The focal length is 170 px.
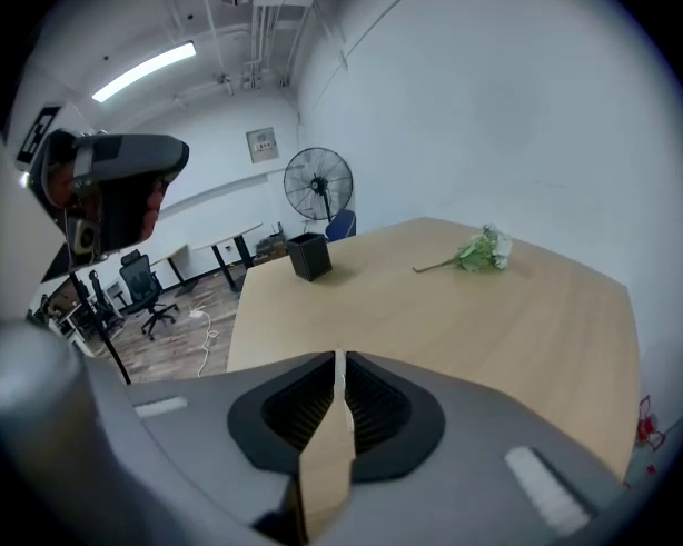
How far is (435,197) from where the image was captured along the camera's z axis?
2.869 feet

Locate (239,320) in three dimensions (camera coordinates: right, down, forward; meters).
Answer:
(-0.273, 0.129, 0.405)

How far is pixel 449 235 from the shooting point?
67.3cm

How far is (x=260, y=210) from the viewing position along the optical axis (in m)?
3.02

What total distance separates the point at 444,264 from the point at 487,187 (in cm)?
51.1

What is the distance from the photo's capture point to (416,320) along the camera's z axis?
1.054 feet

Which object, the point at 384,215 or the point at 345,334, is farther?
the point at 384,215

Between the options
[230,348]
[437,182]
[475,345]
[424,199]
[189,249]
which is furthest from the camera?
[189,249]

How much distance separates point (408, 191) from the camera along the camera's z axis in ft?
3.46

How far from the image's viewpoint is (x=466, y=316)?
11.75 inches

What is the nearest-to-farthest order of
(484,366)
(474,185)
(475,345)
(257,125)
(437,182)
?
(484,366), (475,345), (474,185), (437,182), (257,125)

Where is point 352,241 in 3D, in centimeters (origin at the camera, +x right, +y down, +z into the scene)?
(5.0, -14.8, 78.5)

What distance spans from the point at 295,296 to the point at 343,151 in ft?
5.98

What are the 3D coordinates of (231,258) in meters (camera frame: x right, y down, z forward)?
(-2.354, -0.302, 3.247)

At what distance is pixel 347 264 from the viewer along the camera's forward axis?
593 mm

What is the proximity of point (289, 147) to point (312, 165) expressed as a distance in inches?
63.28

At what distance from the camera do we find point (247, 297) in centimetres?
50.0

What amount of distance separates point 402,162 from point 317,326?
1.18m

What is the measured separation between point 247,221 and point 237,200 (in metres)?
0.46

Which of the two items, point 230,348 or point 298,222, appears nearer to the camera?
point 230,348

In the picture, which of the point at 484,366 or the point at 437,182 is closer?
the point at 484,366

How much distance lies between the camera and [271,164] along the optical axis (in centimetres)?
272.1

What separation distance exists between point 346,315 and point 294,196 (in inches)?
79.37
